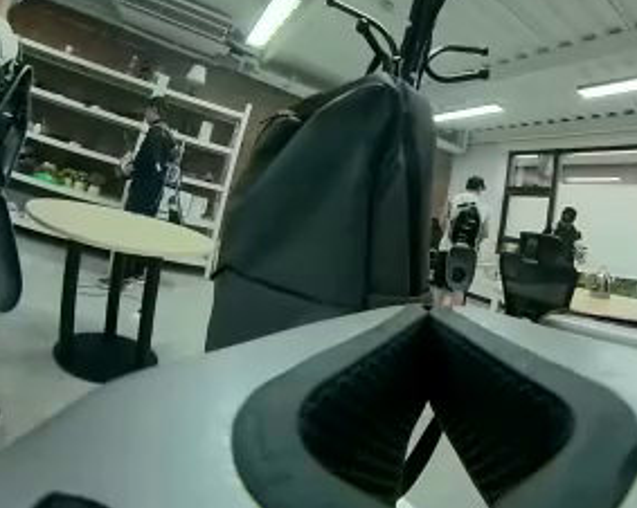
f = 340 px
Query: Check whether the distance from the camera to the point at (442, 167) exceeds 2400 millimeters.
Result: Yes
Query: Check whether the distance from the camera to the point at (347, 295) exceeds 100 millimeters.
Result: Yes
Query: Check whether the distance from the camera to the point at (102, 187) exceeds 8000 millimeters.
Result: No
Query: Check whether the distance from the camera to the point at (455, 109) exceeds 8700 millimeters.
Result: No
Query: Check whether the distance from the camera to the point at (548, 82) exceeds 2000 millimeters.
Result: Yes
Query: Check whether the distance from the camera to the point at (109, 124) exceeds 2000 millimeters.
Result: Yes
